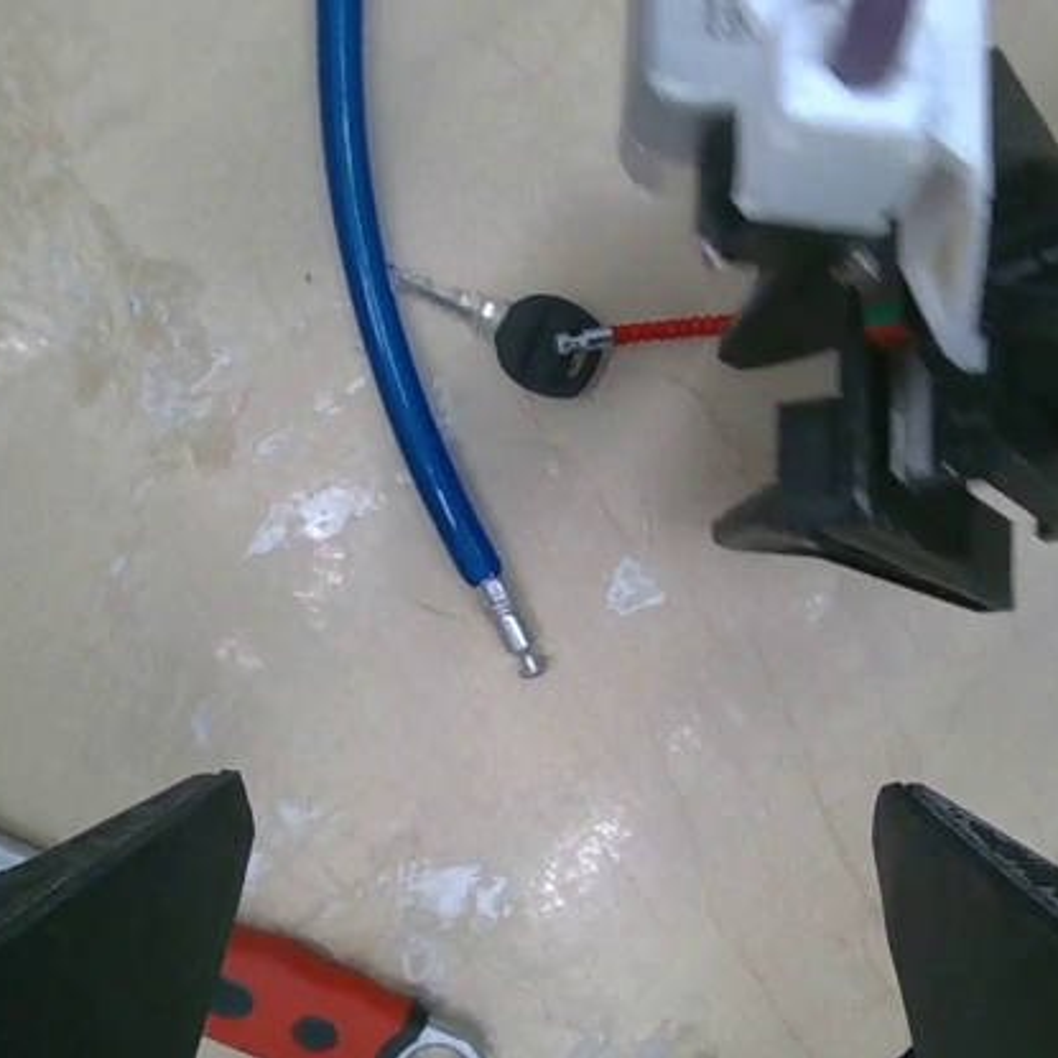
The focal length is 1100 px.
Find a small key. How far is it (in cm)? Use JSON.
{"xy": [549, 368], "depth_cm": 30.5}
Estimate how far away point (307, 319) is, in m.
0.302
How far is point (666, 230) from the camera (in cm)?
30.5
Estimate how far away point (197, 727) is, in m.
0.323
